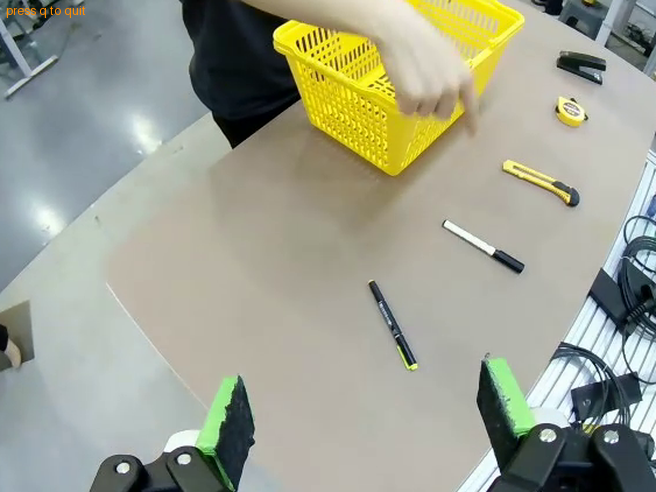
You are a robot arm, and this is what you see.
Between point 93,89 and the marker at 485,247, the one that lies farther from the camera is point 93,89.
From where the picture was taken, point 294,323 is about 554 mm away.
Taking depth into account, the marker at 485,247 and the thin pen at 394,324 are 182 mm apart.
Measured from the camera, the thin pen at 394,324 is 539 mm away.
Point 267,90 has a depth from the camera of 852 mm.
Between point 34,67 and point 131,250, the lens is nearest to point 131,250.
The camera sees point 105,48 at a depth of 2447 mm.
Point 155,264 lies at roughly 604 mm from the camera.
